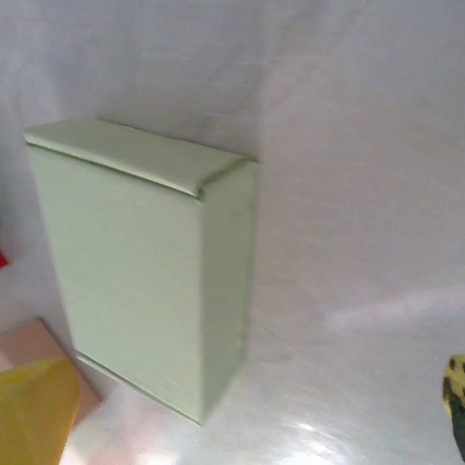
**How far must the end effector move forward until its tips are level with the box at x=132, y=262?**
9.0 cm.

**What side-to-side motion aligns the claw with the box?**
Left 6.0 cm.

